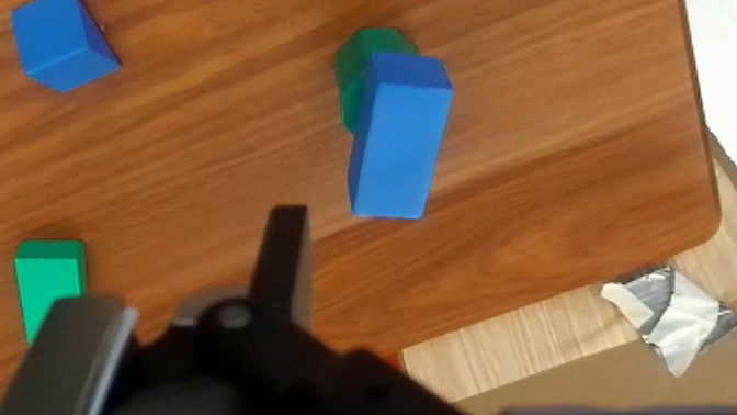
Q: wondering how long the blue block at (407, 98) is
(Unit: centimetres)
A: 6.5
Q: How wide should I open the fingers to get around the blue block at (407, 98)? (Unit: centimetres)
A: 3.4
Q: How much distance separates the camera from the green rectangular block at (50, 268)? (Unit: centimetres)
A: 38.3
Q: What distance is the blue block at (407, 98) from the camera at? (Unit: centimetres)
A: 29.6
